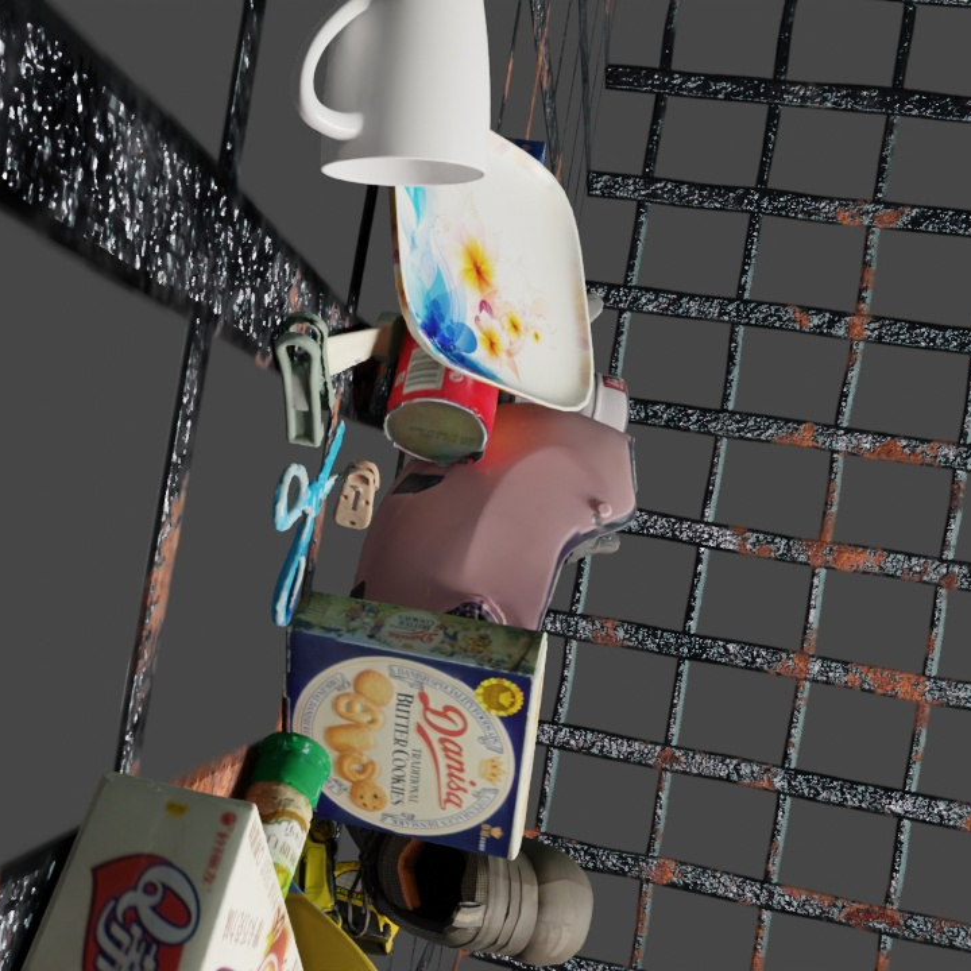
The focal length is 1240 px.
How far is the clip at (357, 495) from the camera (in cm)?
75.3
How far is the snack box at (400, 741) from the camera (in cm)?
72.5
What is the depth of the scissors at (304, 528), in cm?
69.1
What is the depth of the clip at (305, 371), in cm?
60.7
